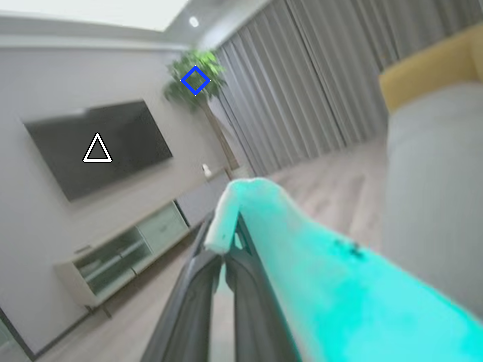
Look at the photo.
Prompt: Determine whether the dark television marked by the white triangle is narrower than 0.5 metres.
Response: No

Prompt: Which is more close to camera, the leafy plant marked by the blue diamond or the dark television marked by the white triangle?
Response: dark television

